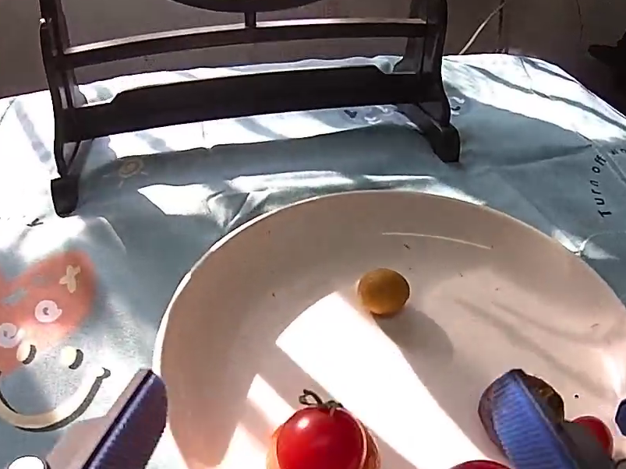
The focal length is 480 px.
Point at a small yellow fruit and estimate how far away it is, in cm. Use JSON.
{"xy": [382, 289], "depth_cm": 26.4}
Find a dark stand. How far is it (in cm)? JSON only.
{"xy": [416, 89], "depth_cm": 45.3}
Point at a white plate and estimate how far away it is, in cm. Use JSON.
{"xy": [265, 321], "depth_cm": 26.3}
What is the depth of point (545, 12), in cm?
105.2
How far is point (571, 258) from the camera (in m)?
0.28
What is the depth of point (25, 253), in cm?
29.5
